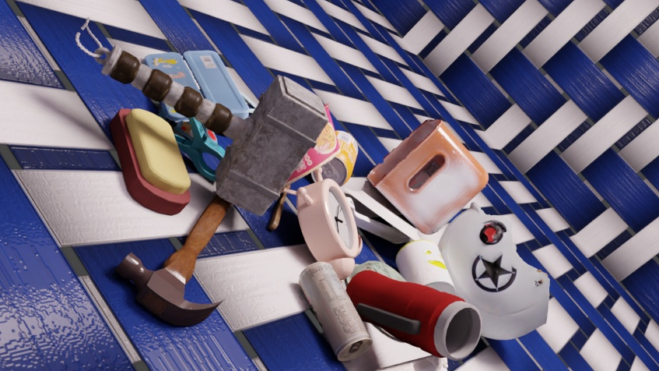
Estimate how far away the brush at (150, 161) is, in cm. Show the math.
Edges: (138, 108), (168, 215)
Real size parallel to the image plane ≈ 14.6 cm
Size in the image = √((168 - 138)² + (215 - 108)²) = 111 px
Focal length ≈ 710 px
Distance from the camera = focal length · real size / size in the image = 710 · 14.6 / 111 = 93.4 cm
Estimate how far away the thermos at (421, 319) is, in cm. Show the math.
Edges: (346, 289), (480, 335)
Real size parallel to the image plane ≈ 19.7 cm
Size in the image = √((480 - 346)² + (335 - 289)²) = 142 px
Distance from the camera = focal length · real size / size in the image = 710 · 19.7 / 142 = 98.5 cm
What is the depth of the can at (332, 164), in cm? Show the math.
Edges: (343, 131), (330, 179)
Real size parallel to the image plane ≈ 9.5 cm
Size in the image = √((343 - 330)² + (179 - 131)²) = 50 px
Distance from the camera = focal length · real size / size in the image = 710 · 9.5 / 50 = 134.9 cm
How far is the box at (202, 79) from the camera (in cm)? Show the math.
Edges: (145, 56), (248, 116)
Real size parallel to the image plane ≈ 18.6 cm
Size in the image = √((248 - 145)² + (116 - 56)²) = 119 px
Distance from the camera = focal length · real size / size in the image = 710 · 18.6 / 119 = 111.0 cm
